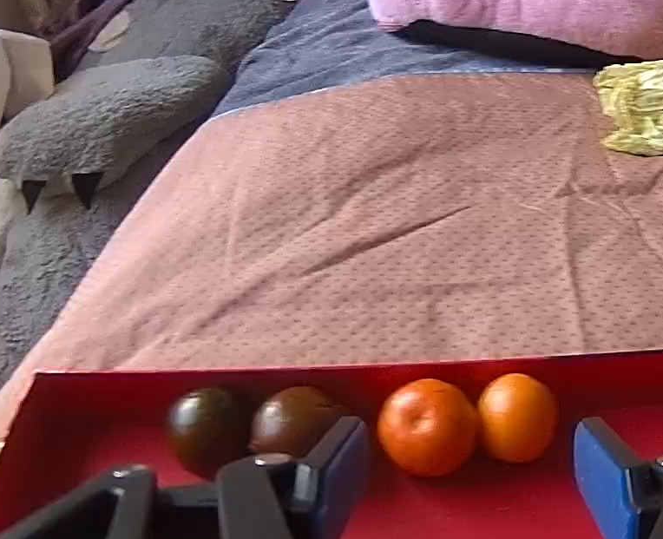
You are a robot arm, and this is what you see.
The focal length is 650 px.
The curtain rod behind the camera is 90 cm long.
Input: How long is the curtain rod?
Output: The curtain rod is 90 cm long.
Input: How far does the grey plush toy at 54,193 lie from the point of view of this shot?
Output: ~29.5 in
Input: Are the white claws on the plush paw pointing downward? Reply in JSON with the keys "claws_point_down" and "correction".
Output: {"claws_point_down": true, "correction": "The claws are black, not white."}
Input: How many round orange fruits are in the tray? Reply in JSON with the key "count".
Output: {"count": 2}
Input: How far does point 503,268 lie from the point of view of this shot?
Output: ~13.8 in
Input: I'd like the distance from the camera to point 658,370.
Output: ~10.2 in
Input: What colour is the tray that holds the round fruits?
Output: Bright red
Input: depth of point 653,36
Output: ~18.9 in
